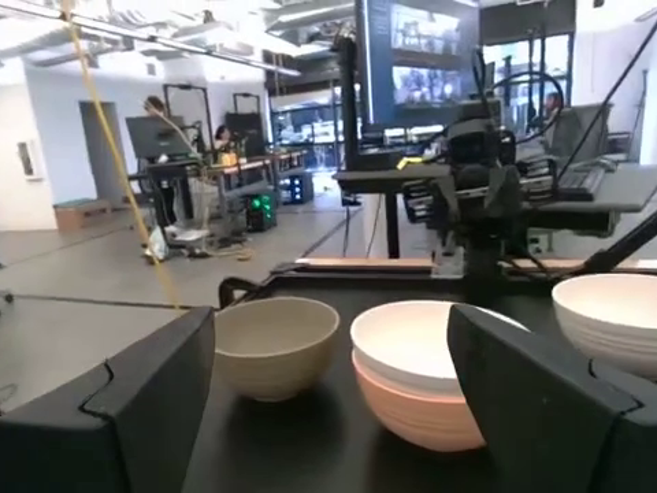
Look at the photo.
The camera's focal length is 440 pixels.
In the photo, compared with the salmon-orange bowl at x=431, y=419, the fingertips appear higher.
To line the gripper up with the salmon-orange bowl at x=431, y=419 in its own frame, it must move 17.4 cm down.
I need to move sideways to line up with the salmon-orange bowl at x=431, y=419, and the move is 9.2 cm to the right.
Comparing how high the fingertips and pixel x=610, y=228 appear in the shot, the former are lower.
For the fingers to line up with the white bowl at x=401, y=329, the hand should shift 9.8 cm to the right.
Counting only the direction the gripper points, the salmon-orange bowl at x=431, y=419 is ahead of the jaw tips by 16.9 cm.
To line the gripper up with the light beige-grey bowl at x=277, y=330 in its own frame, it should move 3.1 cm to the left and 21.9 cm down.
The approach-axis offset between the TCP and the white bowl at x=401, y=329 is 29.9 cm.
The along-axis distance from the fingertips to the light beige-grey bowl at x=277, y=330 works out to 37.5 cm.
